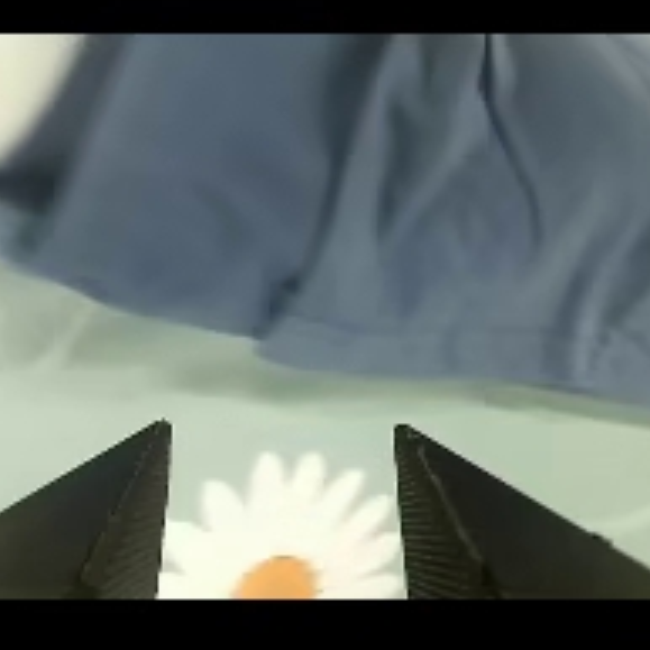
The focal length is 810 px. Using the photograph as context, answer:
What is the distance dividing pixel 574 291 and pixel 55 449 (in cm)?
23.5

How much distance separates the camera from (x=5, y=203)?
0.793ft

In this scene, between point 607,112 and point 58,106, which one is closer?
point 58,106

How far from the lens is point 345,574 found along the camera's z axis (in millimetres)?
325

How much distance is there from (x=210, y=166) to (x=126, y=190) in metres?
0.031

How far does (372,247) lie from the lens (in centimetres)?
31.1

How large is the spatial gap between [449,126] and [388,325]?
82mm

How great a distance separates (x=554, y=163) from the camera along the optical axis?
352 mm

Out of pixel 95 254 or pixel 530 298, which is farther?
pixel 530 298

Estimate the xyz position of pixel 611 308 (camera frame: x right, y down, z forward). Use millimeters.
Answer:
(134, -8, 384)

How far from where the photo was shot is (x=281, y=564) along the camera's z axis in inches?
12.16

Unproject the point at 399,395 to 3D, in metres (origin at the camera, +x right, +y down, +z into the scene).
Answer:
(0.030, 0.029, 0.327)

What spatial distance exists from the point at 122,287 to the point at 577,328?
21.4 cm

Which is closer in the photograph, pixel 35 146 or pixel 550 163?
pixel 35 146

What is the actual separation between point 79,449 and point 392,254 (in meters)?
0.138

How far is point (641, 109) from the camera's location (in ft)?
1.229

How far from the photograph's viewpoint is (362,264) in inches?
12.19

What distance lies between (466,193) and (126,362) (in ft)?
0.504

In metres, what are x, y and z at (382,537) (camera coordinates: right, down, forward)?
(0.023, 0.087, 0.332)

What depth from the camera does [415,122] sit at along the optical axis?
1.028 ft

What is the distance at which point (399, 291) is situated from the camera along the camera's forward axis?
12.61 inches
